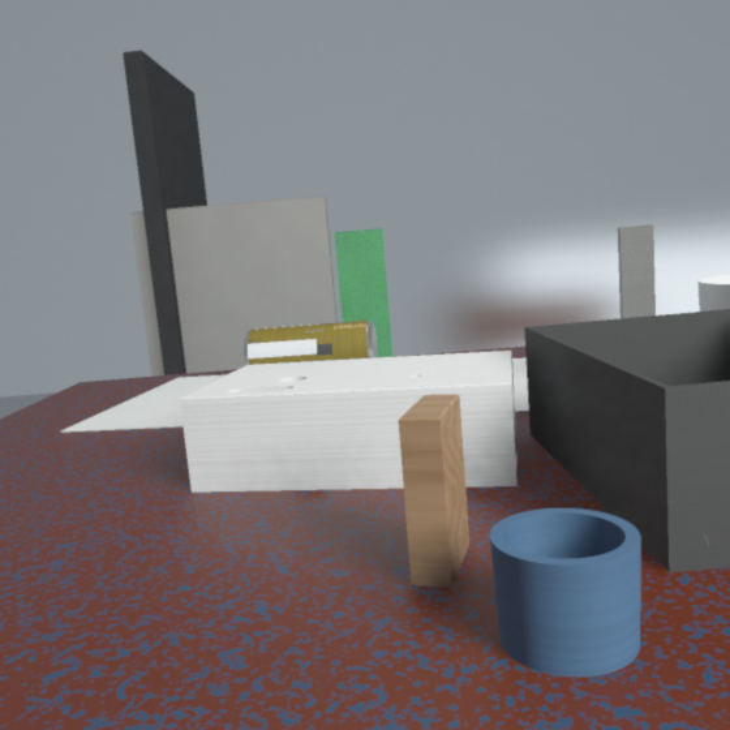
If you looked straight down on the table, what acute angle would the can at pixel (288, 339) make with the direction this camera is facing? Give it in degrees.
83
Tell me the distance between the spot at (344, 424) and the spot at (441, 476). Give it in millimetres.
135
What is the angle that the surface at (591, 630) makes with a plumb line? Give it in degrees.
2
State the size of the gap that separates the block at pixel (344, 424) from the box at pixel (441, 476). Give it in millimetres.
76
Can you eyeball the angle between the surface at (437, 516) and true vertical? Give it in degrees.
0
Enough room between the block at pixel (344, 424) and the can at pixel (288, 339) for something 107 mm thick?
Yes.
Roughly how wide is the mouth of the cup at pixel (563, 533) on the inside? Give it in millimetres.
38
